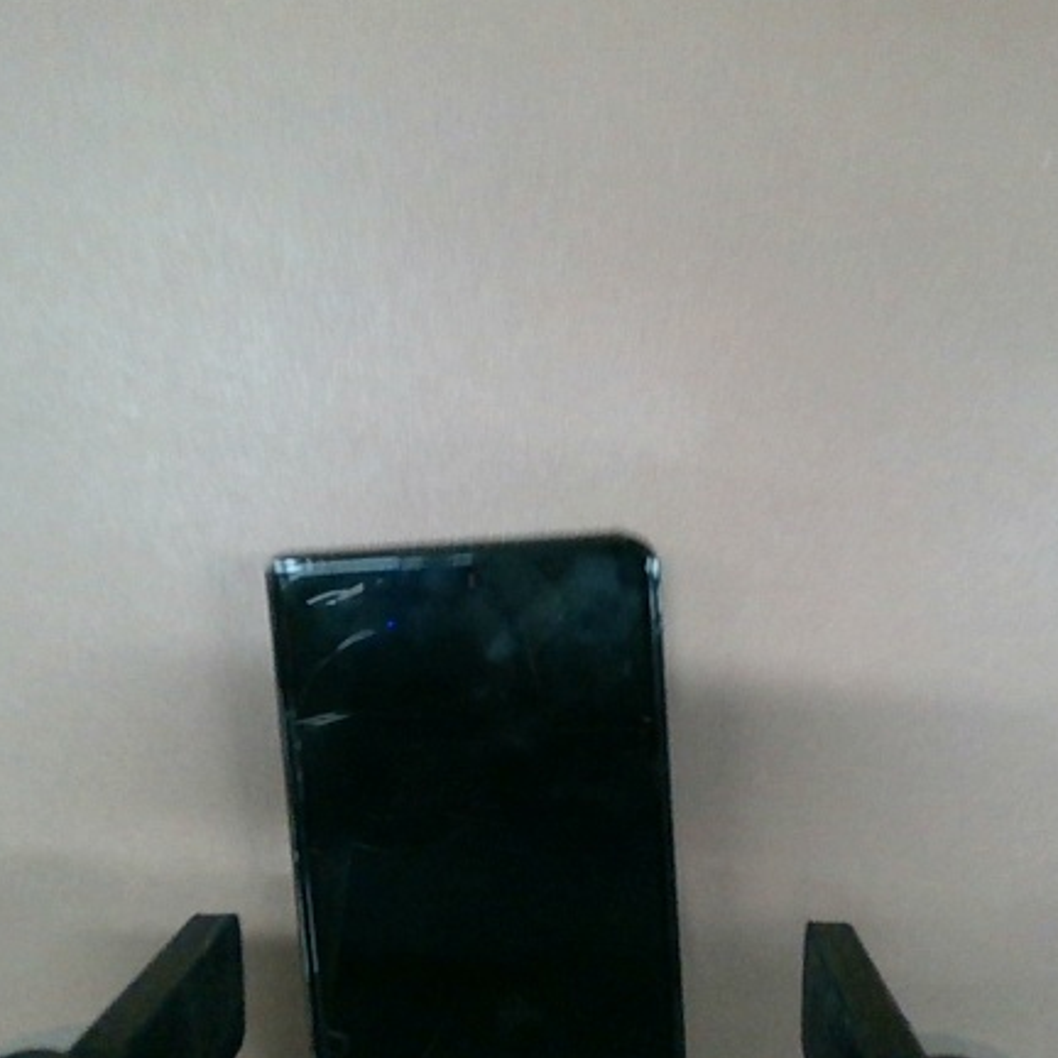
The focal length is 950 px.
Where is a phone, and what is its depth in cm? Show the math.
Pixel: (471, 691)
Edges: (294, 865), (671, 844)
Size in pixels = √((671 - 294)² + (865 - 844)²) = 378 px
Real size ≈ 7.0 cm
Depth = focal length · real size / size in pixels = 950 · 7.0 / 378 = 17.6 cm
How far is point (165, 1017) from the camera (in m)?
0.125
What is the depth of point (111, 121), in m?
0.174
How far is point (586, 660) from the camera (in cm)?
17.7
